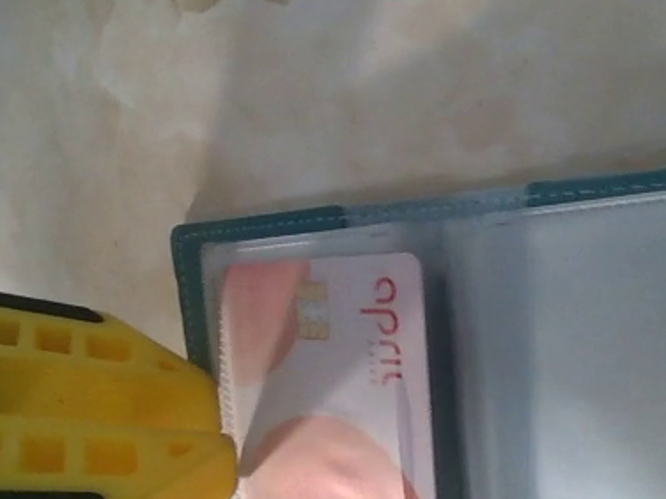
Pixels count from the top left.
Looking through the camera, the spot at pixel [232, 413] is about 16 cm away.
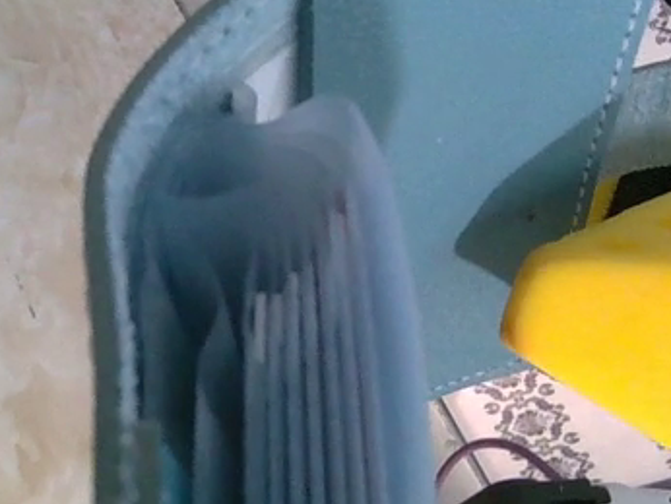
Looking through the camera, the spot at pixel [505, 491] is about 42 cm away.
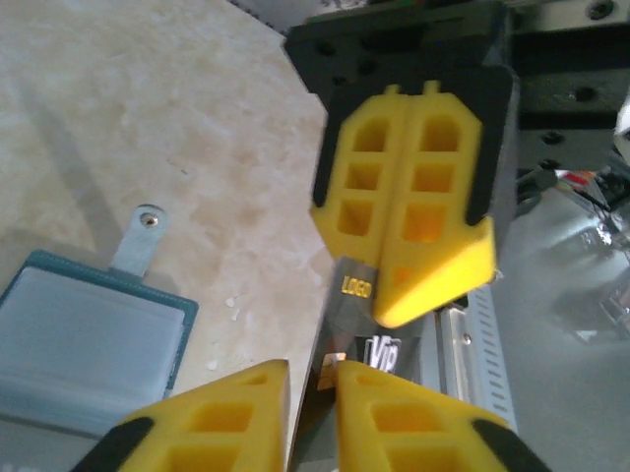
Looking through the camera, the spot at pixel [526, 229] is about 58 cm away.
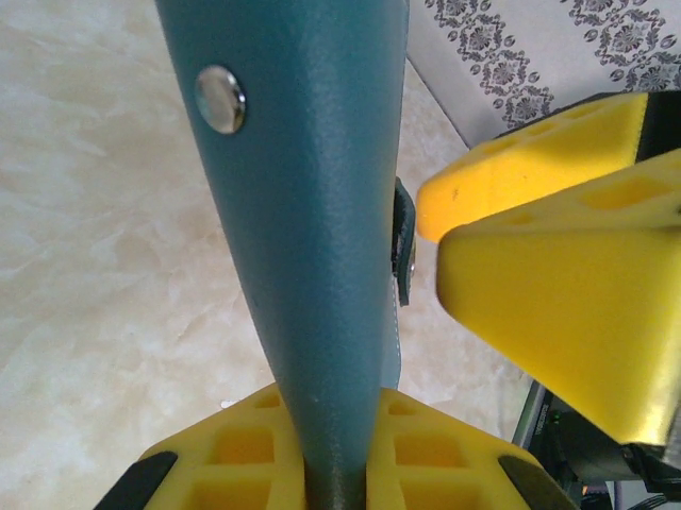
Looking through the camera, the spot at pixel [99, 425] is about 19 cm away.
